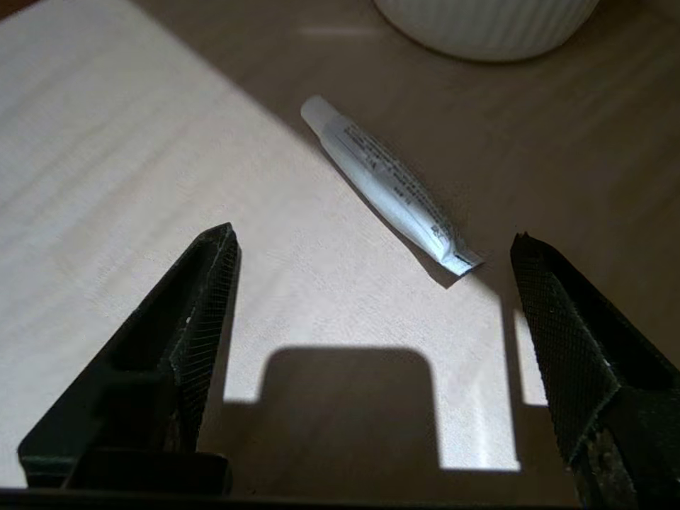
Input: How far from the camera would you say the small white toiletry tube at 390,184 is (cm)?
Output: 13.5 centimeters.
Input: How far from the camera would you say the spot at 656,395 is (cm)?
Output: 7.0 centimeters.
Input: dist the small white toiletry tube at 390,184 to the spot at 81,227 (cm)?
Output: 9.3 centimeters.
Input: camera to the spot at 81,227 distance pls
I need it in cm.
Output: 13.6 centimeters.
